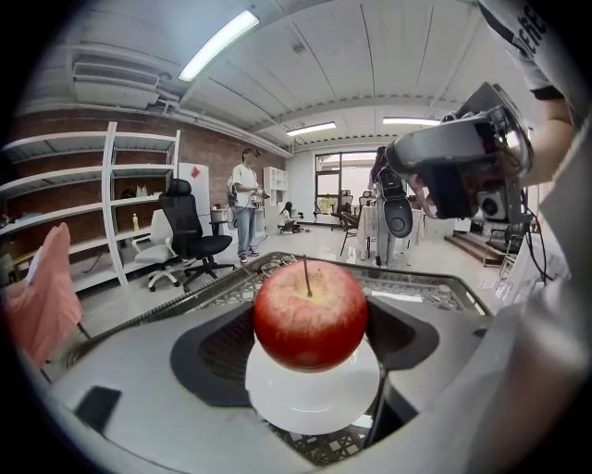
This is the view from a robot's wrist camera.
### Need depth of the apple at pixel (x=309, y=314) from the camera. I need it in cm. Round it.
10 centimeters

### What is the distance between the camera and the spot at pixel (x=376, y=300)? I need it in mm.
102 millimeters

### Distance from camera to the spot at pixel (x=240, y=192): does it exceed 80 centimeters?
yes

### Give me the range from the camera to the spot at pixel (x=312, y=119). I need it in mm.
2604 millimeters

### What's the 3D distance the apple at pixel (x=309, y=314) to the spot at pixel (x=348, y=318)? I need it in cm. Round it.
3 centimeters

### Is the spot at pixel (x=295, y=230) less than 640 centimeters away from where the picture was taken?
yes

